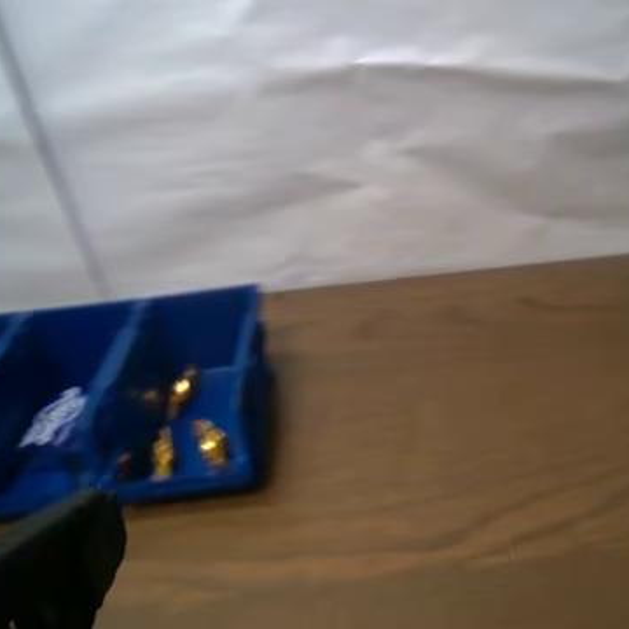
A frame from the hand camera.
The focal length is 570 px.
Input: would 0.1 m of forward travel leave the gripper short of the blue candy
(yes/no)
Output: yes
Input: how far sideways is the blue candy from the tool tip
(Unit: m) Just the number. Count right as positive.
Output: -0.269
